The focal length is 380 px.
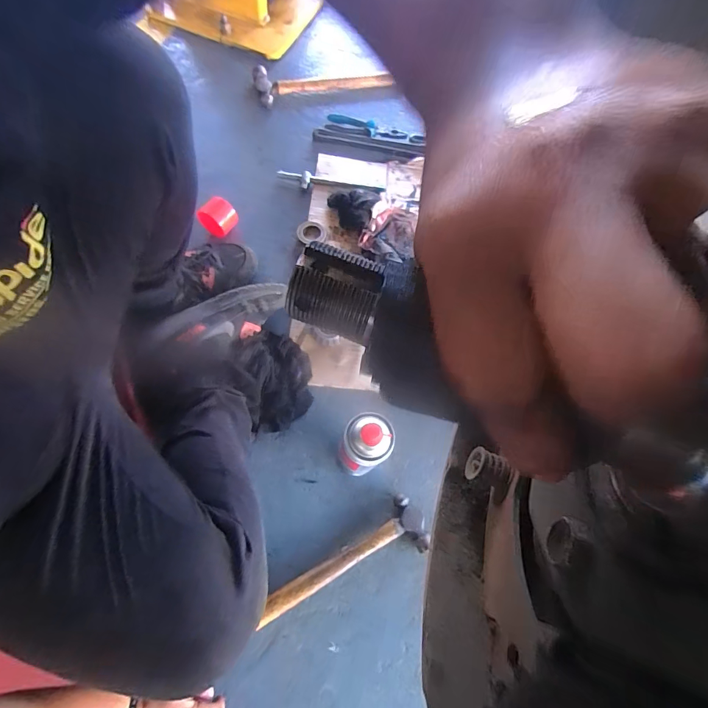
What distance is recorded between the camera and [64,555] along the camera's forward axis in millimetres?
380

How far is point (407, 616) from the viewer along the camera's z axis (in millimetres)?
579

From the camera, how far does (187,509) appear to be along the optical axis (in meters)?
0.42

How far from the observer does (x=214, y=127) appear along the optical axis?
95.1cm

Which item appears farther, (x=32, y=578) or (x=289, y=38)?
(x=289, y=38)

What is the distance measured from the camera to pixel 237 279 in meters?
0.74

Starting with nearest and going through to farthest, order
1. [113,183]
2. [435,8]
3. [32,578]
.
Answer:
1. [435,8]
2. [113,183]
3. [32,578]

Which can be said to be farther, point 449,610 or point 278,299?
point 278,299

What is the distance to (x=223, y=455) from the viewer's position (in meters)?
0.49

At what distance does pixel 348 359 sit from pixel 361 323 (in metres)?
0.61

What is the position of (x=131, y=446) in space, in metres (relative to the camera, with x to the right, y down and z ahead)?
(-0.268, 0.111, 0.458)

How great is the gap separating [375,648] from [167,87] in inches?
29.01

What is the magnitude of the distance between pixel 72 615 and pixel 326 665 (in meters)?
0.37

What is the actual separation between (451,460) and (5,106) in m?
0.41

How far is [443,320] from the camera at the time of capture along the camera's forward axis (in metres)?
0.10

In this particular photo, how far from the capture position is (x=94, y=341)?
0.46 meters

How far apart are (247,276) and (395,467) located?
0.46m

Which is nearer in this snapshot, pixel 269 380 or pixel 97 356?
pixel 97 356

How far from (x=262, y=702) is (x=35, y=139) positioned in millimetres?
713

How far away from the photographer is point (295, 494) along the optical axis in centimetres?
63.4

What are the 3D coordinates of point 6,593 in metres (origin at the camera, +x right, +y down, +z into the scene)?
(-0.336, 0.231, 0.366)

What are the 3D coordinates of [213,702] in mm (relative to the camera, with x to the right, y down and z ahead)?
(-177, 439, 481)

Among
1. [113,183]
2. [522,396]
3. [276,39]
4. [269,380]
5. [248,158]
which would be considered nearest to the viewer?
[522,396]
